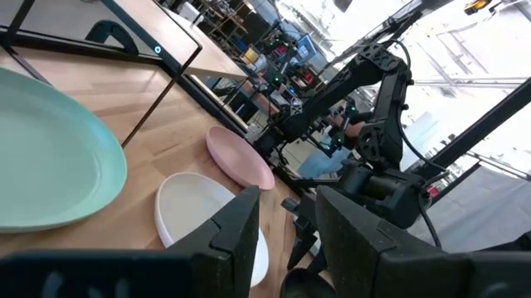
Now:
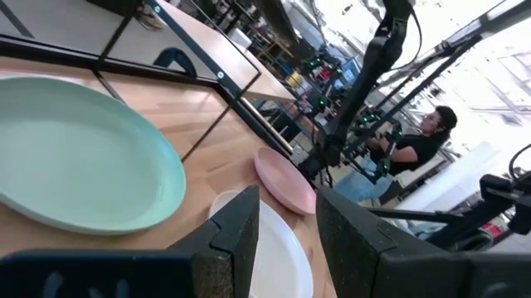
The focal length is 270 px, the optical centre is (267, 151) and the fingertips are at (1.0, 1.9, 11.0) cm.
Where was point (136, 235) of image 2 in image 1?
[72, 226]
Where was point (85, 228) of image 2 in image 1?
[10, 227]
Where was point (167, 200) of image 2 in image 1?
[105, 187]
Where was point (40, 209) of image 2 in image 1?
out of view
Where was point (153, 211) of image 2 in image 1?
[89, 200]
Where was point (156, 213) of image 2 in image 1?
[93, 202]
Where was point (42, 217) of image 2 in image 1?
out of view
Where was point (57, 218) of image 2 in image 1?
out of view
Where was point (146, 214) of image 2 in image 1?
[81, 204]
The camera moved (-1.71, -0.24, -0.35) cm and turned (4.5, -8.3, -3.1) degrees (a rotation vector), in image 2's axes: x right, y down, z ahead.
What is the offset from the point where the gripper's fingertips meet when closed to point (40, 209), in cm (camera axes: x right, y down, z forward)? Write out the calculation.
Same point in image 1: out of view, so can't triangulate
Depth: about 21.7 cm
Right of the camera: about -18.6 cm
Down from the camera: about 4.7 cm
Offset = (right, down, depth) - fingertips = (-18.6, 4.7, 21.7) - (1.0, 1.9, 11.0) = (-19.6, 2.8, 10.7) cm
Between the fingers? no
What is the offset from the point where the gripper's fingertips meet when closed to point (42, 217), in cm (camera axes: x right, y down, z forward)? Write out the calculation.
Same point in image 1: out of view, so can't triangulate
Depth: about 19.9 cm
Right of the camera: about -16.8 cm
Down from the camera: about 5.0 cm
Offset = (right, down, depth) - fingertips = (-16.8, 5.0, 19.9) - (1.0, 1.9, 11.0) = (-17.8, 3.1, 8.9) cm
Between the fingers? no
